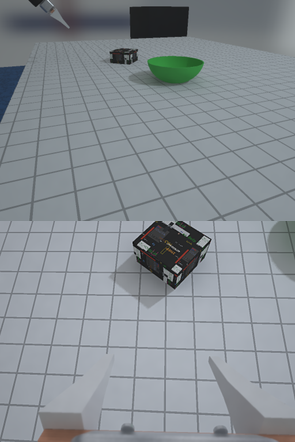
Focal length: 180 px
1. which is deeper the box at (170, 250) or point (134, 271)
point (134, 271)
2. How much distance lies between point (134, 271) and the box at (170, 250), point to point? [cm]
7.5
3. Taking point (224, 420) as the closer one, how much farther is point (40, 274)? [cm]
8.0
